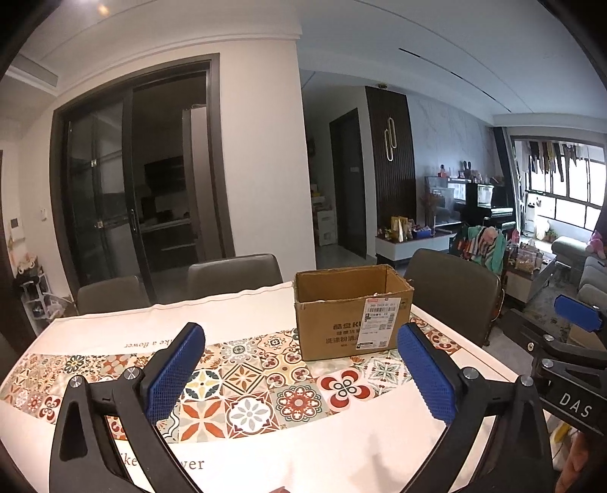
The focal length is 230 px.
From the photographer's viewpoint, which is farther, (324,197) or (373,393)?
(324,197)

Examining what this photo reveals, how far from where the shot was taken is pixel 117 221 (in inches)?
53.81

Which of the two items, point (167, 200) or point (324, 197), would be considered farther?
point (324, 197)

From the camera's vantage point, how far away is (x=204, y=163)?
1466mm

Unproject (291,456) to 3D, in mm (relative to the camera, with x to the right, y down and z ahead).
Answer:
(-14, 290, 250)

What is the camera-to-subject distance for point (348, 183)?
3296 mm

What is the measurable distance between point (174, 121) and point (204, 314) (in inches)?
82.24

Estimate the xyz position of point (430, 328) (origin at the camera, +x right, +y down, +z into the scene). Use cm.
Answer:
(32.4, 17.5, 50.1)

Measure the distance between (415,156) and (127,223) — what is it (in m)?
3.281

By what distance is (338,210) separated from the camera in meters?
3.725

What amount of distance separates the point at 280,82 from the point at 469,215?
3.387 metres

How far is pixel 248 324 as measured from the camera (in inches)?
24.17

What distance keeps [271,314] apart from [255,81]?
153.6 centimetres

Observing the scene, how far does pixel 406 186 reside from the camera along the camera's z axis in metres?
2.687

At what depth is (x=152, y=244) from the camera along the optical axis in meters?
2.864

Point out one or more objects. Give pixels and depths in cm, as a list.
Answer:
- table (237,311): 68.7 cm
- open brown cardboard box (350,314): 41.7 cm
- tiled-pattern tablecloth (242,383): 40.5 cm

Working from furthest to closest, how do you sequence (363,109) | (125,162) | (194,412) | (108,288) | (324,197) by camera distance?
(324,197), (363,109), (125,162), (108,288), (194,412)

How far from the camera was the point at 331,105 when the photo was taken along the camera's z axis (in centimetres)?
296.5
